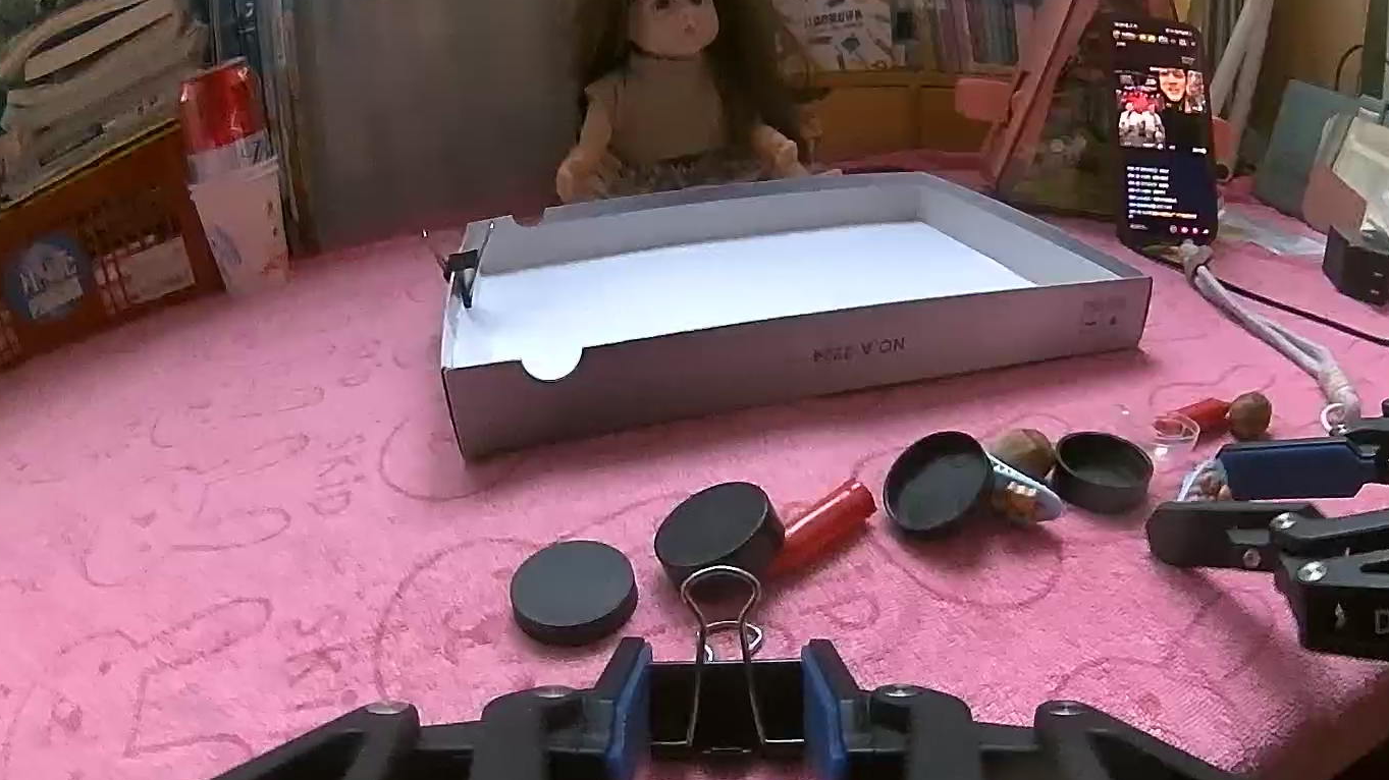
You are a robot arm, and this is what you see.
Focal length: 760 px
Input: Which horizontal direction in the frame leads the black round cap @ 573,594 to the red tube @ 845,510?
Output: right
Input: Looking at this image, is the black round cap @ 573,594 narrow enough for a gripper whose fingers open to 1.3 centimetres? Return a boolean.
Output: false
